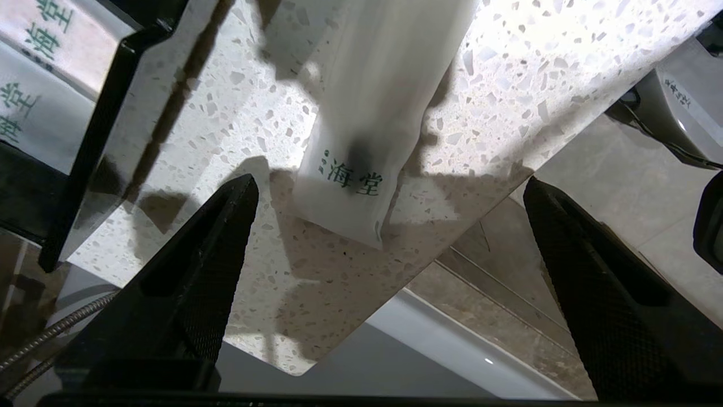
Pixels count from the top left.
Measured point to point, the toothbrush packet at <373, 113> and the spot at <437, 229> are 0.056 meters apart.
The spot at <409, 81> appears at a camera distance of 0.125 meters.
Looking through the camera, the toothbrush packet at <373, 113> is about 0.131 meters away.
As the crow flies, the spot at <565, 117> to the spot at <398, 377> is 0.529 meters.
